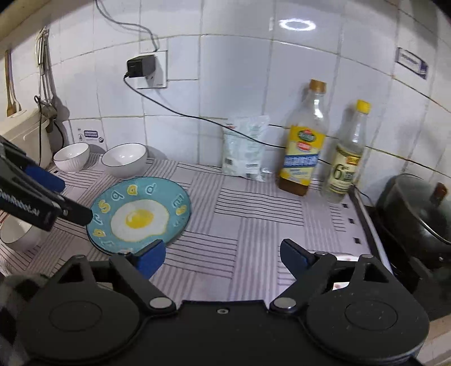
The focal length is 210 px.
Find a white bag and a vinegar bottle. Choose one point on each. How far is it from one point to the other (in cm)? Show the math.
White bag: pixel (245, 149), depth ≈ 45.5 cm
Vinegar bottle: pixel (348, 158), depth ≈ 38.2 cm
Difference across the image ≈ 21.6 cm
Depth difference = 45.5 - 38.2 = 7.3 cm
Straight-line distance = √(difference across the image² + depth difference²) = √(21.6² + 7.3²) = 22.8 cm
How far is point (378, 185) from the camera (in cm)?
49.6
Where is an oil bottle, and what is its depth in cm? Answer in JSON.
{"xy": [304, 149], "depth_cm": 40.4}
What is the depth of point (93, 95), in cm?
46.6
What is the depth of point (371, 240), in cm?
36.7
